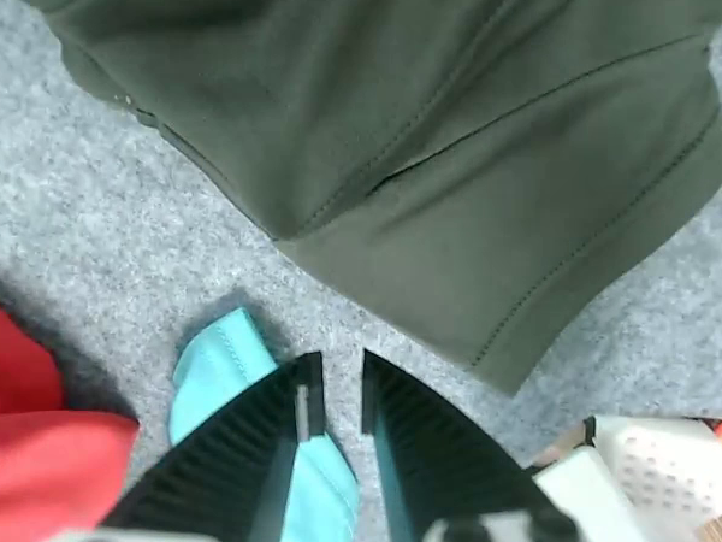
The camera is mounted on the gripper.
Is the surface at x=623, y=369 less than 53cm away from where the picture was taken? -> Yes
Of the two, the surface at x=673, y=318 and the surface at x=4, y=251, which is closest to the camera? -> surface at x=4, y=251
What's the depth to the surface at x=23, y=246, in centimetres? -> 16.7
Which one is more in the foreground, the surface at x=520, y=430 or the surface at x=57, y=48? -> surface at x=57, y=48
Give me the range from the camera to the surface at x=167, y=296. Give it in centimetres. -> 18.2
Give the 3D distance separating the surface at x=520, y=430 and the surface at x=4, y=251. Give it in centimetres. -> 19.8
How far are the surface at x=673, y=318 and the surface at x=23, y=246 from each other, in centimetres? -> 23.0
